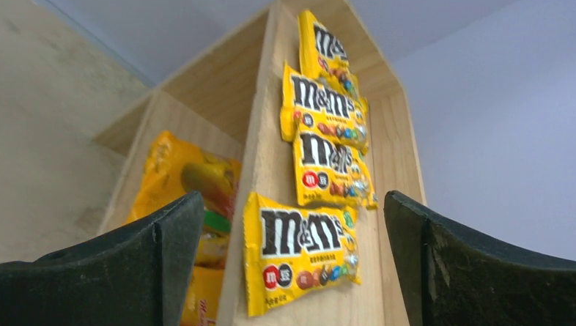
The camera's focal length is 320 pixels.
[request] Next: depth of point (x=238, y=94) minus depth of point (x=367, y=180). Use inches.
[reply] My estimate is 5.3 inches.
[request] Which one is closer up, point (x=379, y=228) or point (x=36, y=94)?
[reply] point (x=379, y=228)
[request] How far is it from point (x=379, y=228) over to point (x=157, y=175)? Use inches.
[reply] Close to 9.1 inches.
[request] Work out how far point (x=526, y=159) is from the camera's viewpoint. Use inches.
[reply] Roughly 13.7 inches from the viewpoint.
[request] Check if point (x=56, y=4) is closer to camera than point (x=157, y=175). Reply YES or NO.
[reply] NO.
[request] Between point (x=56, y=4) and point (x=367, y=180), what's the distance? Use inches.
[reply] Somewhere around 25.1 inches.
